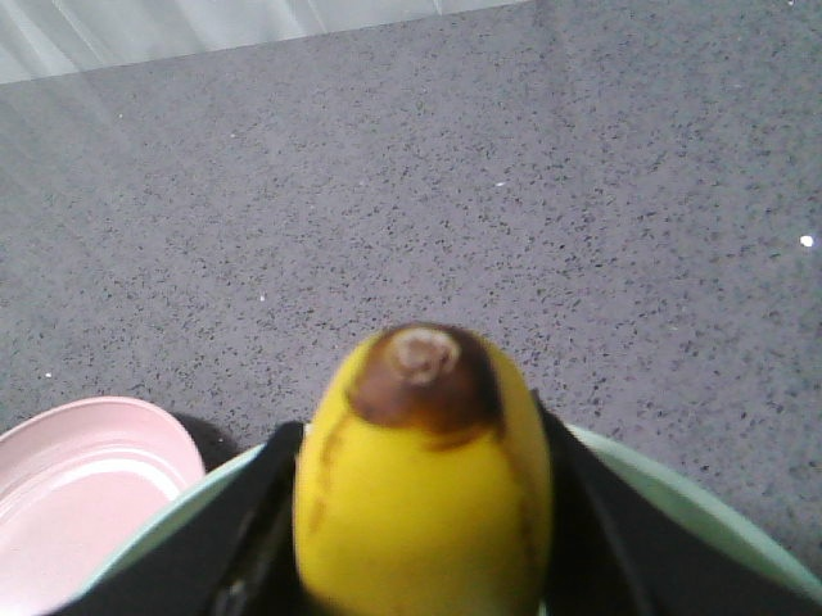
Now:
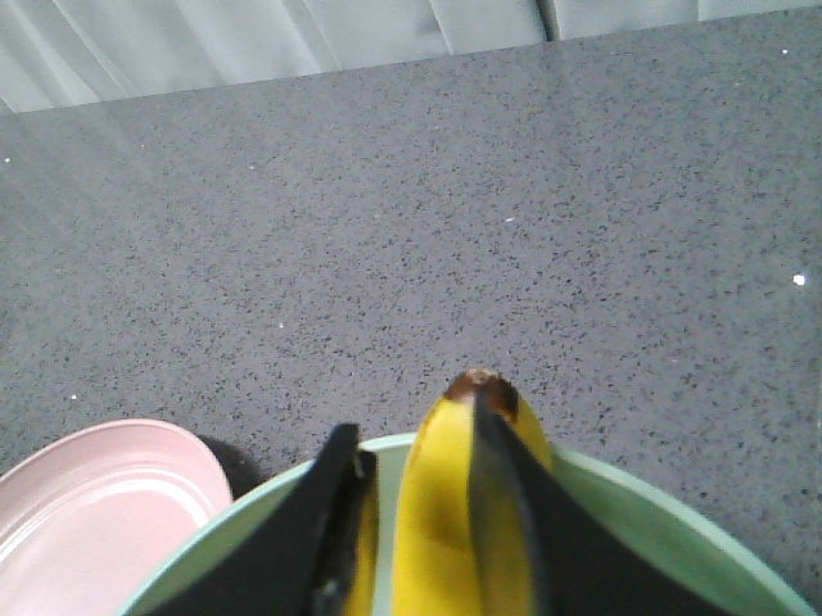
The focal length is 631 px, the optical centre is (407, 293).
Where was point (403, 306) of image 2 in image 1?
[389, 275]
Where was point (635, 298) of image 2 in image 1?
[632, 263]
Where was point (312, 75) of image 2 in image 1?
[296, 38]
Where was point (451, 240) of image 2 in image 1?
[439, 207]
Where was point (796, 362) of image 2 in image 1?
[804, 327]
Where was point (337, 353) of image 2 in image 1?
[319, 326]
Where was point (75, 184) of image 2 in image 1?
[52, 156]
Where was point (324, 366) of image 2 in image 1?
[306, 339]
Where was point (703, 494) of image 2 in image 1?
[704, 468]
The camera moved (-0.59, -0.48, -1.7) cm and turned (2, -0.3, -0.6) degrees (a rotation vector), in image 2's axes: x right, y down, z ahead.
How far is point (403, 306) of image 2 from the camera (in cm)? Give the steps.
In image 1: (389, 275)
Lens distortion: small
Corrected for the turn = (389, 275) rotated by (-2, 0.3, 0.6) degrees = (392, 297)
Parallax in x = 392 − 403 = -11 px
Pixels from centre = 392 − 407 = -15 px
Depth = (focal length × move right − pixels from centre × move ahead) / parallax = (631 × (-0.59) − (-15) × (-1.7)) / (-11) = (-372.29 − 25.5) / (-11) = -397.79 / (-11) = 36.2 cm
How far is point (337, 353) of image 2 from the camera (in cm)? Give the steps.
In image 1: (319, 326)
Lens distortion: small
Corrected for the turn = (319, 326) rotated by (-2, 0.3, 0.6) degrees = (322, 347)
Parallax in x = 322 − 337 = -15 px
Pixels from centre = 322 − 407 = -85 px
Depth = (focal length × move right − pixels from centre × move ahead) / parallax = (631 × (-0.59) − (-85) × (-1.7)) / (-15) = (-372.29 − 144.5) / (-15) = -516.79 / (-15) = 34.5 cm
